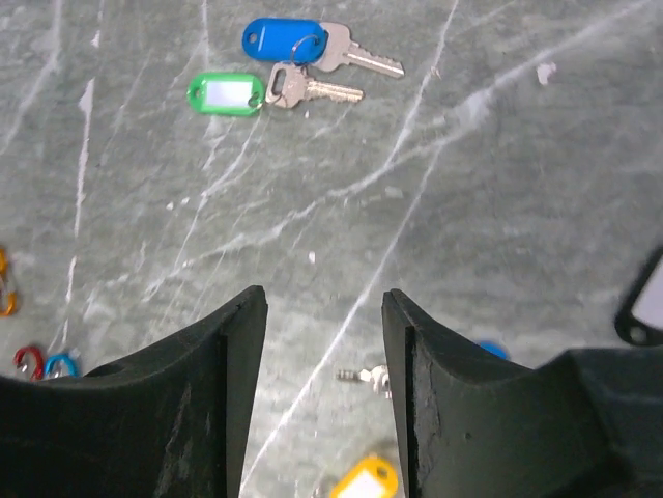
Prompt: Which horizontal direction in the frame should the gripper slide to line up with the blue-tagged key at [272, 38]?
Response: Left.

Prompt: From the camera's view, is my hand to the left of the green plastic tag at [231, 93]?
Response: Nope.

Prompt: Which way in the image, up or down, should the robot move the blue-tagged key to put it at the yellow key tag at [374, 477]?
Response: Down.

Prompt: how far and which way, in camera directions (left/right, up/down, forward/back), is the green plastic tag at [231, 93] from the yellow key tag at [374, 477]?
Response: Left by 7.7 cm; up by 19.8 cm; forward by 2.4 cm.

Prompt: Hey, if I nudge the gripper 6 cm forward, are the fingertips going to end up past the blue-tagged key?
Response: Nope.

